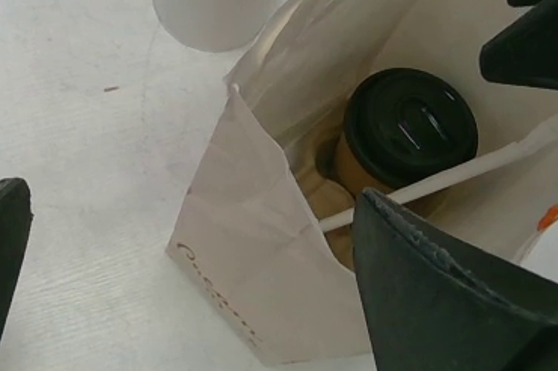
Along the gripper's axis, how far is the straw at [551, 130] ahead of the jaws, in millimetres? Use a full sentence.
The fingertips would draw level with the straw at [551, 130] after a forward move of 127 millimetres.
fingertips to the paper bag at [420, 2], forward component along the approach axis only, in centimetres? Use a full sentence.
The paper bag at [420, 2] lies ahead of the gripper tips, along the gripper axis, by 22.9 centimetres.
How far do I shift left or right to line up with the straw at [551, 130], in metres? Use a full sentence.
Centering the tool tip on the straw at [551, 130] calls for a sideways translation of 0.193 metres to the right.
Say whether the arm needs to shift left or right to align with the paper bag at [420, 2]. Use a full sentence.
With respect to the fingers, the paper bag at [420, 2] is located on the right.
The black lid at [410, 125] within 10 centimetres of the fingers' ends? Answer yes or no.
No.
